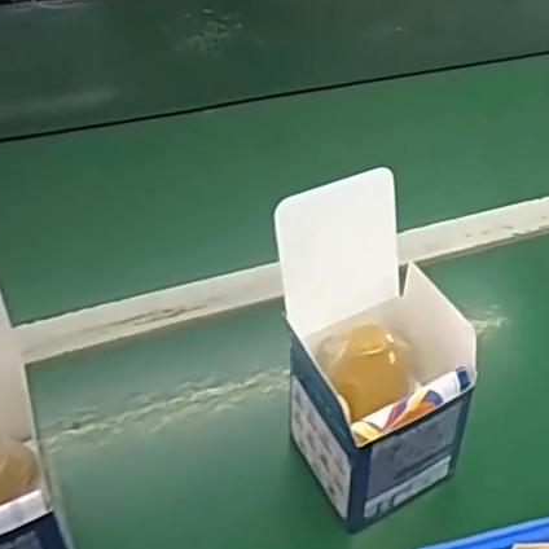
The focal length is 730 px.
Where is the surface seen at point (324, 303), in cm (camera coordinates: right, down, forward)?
(3.1, 1.7, 44.6)

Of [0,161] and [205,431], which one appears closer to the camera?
[205,431]

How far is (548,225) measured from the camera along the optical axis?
0.657 metres

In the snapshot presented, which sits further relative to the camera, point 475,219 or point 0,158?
point 0,158

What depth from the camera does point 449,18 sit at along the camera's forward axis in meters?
0.977

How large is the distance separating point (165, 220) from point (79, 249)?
0.313 feet

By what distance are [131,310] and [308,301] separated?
7.83 inches

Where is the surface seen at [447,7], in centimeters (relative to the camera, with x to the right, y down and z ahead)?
(24.4, -38.0, 98.6)

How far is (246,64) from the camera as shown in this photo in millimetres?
886

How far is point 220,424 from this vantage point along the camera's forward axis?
0.560 m

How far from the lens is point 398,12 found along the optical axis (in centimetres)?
95.7

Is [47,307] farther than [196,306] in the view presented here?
Yes

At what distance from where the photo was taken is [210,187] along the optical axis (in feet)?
2.702

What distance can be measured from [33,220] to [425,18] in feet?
1.893

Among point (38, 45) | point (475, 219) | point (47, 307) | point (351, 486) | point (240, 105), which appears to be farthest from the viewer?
point (38, 45)

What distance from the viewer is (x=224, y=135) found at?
821mm

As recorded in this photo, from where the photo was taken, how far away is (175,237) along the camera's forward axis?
2.647 feet

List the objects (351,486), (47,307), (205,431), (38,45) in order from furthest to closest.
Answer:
1. (38,45)
2. (47,307)
3. (205,431)
4. (351,486)

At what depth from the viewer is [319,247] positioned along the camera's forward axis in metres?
0.428

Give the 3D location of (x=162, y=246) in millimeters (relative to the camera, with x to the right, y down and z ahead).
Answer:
(-116, -31, 799)

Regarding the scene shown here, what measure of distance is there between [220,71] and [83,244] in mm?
275

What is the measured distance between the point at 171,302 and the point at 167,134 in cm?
25.3

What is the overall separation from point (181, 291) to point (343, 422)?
246 mm
